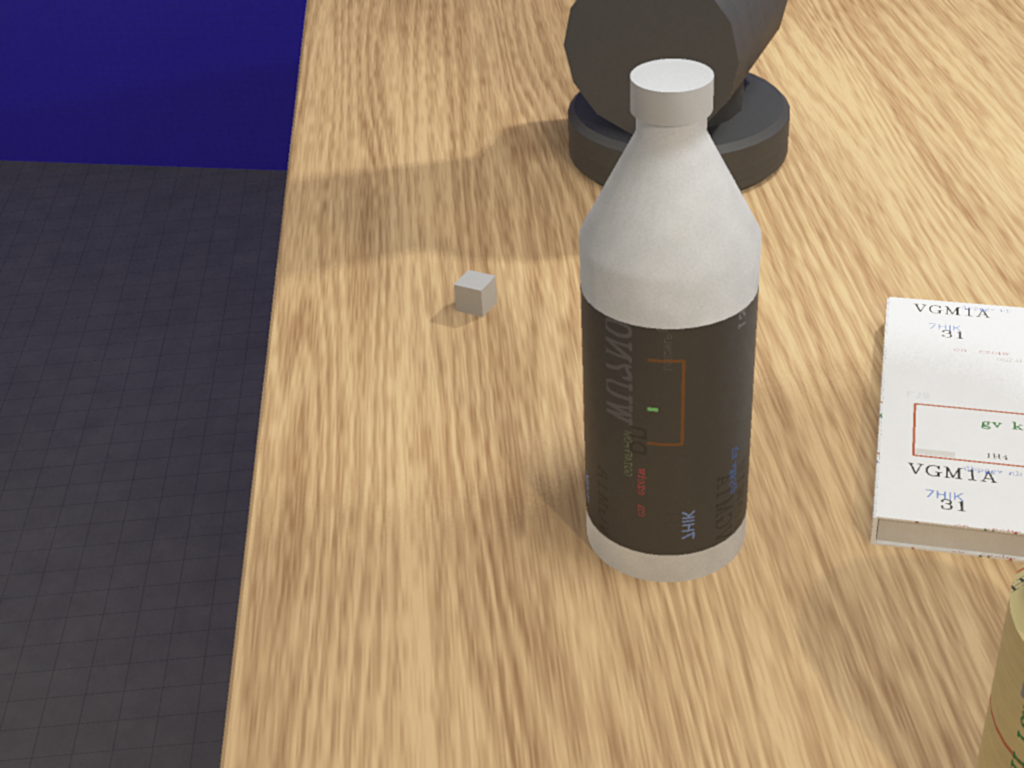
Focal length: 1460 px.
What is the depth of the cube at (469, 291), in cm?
81.5
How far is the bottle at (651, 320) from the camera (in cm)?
56.7
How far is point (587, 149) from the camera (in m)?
0.913
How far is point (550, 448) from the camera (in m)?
0.701
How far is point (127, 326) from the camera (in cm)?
259.9
